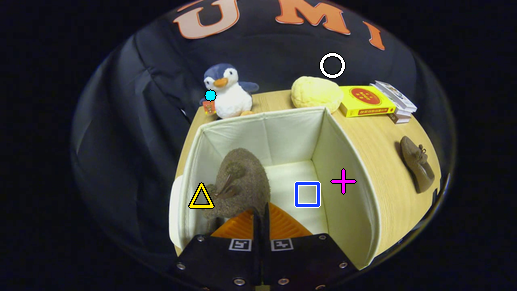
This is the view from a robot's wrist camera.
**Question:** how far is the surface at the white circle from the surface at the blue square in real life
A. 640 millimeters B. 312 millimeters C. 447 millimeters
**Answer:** A. 640 millimeters

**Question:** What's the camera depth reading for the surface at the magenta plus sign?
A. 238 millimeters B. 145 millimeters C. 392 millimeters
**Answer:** B. 145 millimeters

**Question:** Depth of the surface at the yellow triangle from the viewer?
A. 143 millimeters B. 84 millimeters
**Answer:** A. 143 millimeters

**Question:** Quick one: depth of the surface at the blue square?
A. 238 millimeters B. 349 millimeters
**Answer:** A. 238 millimeters

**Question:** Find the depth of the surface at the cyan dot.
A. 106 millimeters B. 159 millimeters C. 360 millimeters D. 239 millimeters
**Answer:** C. 360 millimeters

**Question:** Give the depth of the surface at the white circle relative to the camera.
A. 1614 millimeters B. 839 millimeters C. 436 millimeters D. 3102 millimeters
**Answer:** C. 436 millimeters

